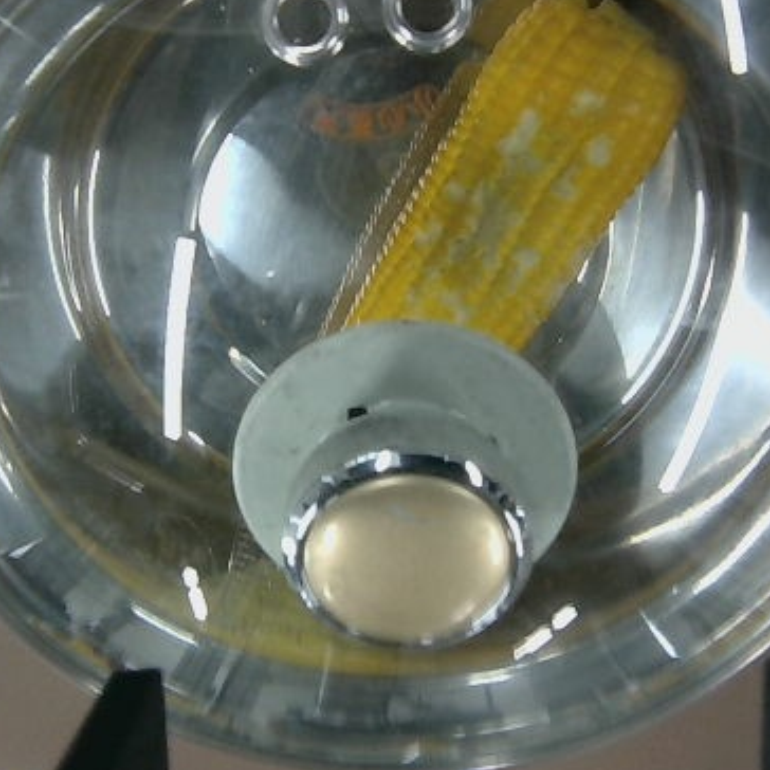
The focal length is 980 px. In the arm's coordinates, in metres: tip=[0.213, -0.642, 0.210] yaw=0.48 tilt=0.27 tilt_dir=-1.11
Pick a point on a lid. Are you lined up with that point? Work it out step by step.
Lid: pixel (504, 83)
Where the gripper would land: (450, 612)
Offset right in the image ≈ 0.020 m
Offset up in the image ≈ 0.077 m
Image right, in the arm's axes = (cos(yaw), sin(yaw)) = (cos(0.48), sin(0.48)) = (0.887, 0.462)
Image up, in the arm's axes = (-sin(yaw), cos(yaw)) = (-0.462, 0.887)
Move = offset right × image right + offset up × image up = 0.020 × (0.887, 0.462) + 0.077 × (-0.462, 0.887) = (-0.018, 0.078) m
Target = tip + move = (0.213, -0.642) + (-0.018, 0.078) = (0.195, -0.564) m
Length of the move = √((-0.018)² + 0.078²) = 0.080 m
Lined up (within 0.02 m)? 0.080 ≥ 0.02, so no
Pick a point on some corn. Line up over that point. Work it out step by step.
Corn: pixel (487, 231)
Where the gripper would land: (450, 612)
Offset right in the image ≈ 0.016 m
Offset up in the image ≈ 0.041 m
Image right, in the arm's axes = (cos(yaw), sin(yaw)) = (cos(0.48), sin(0.48)) = (0.887, 0.462)
Image up, in the arm's axes = (-sin(yaw), cos(yaw)) = (-0.462, 0.887)
Move = offset right × image right + offset up × image up = 0.016 × (0.887, 0.462) + 0.041 × (-0.462, 0.887) = (-0.005, 0.044) m
Target = tip + move = (0.213, -0.642) + (-0.005, 0.044) = (0.208, -0.598) m
Length of the move = √((-0.005)² + 0.044²) = 0.044 m
Lined up already (within 0.02 m)? 0.044 ≥ 0.02, so no
